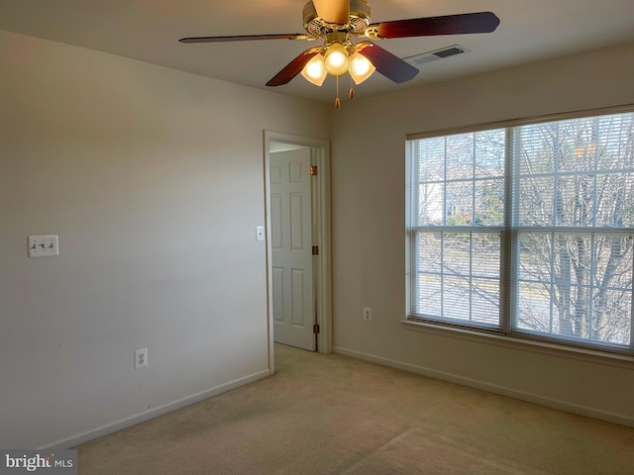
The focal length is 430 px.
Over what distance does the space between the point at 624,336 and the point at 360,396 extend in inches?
69.9

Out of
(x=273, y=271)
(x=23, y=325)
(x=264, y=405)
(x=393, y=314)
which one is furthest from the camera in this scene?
(x=273, y=271)

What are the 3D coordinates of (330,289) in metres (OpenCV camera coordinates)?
(0.13, 0.51, 4.22)

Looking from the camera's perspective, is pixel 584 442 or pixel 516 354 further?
pixel 516 354

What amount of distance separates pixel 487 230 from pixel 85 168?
2748 mm

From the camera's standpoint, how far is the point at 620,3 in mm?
2080

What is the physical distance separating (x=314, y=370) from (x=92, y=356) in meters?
1.80

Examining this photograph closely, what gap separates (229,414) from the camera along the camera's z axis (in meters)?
2.95

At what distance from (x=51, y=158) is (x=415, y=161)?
2607mm

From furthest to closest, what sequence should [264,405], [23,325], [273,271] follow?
1. [273,271]
2. [264,405]
3. [23,325]

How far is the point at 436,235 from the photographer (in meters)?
3.52

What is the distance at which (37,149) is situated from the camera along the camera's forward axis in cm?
240

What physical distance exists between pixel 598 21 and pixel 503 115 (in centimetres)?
87

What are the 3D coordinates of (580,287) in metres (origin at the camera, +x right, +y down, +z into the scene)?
(1.74, 0.33, 2.87)

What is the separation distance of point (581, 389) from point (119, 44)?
3613 mm

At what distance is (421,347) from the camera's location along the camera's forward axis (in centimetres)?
363

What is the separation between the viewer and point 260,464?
92.0 inches

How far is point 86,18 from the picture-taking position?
7.07 feet

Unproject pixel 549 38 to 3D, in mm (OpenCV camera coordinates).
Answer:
(1339, -1151, 2500)

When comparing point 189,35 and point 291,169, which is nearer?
point 189,35

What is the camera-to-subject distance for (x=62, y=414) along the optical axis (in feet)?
8.26

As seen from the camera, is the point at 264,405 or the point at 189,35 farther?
the point at 264,405

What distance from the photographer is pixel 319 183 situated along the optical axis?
4109 millimetres
